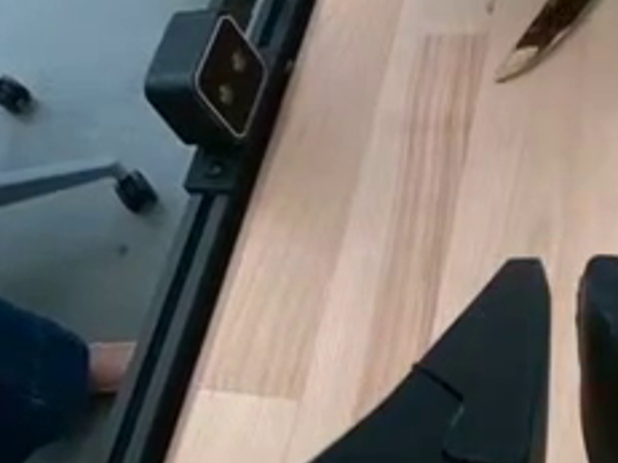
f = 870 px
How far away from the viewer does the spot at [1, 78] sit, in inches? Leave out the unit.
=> 68.3
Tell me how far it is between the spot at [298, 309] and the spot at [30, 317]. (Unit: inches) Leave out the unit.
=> 36.6
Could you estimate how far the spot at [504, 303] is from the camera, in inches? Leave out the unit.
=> 3.4
